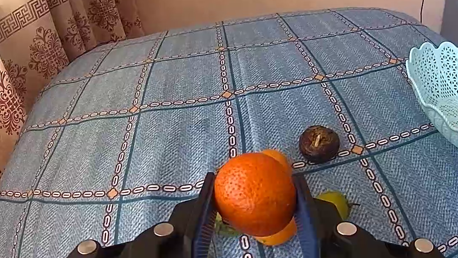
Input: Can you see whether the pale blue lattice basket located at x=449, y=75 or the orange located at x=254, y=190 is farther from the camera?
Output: pale blue lattice basket
